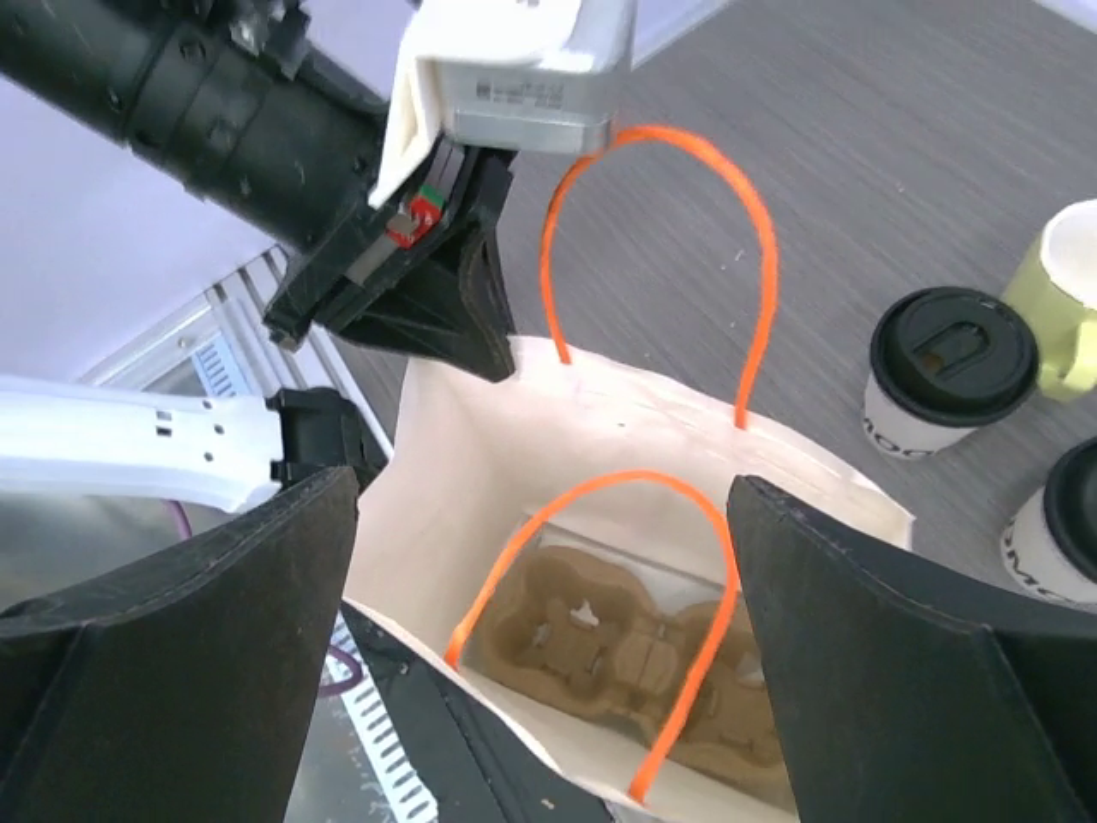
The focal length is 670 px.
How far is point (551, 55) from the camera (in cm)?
13.9
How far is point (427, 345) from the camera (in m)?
0.279
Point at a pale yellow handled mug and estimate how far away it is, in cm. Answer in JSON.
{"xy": [1053, 290], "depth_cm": 39.1}
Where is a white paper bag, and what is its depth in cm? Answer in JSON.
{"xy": [485, 450], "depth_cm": 35.5}
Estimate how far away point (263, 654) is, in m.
0.102
